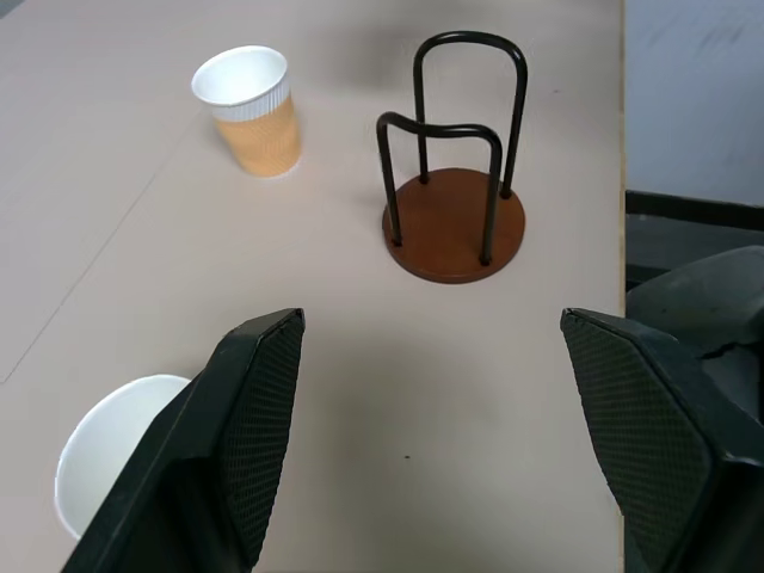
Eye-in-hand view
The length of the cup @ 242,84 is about ten centimetres.
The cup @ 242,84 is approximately six centimetres in width.
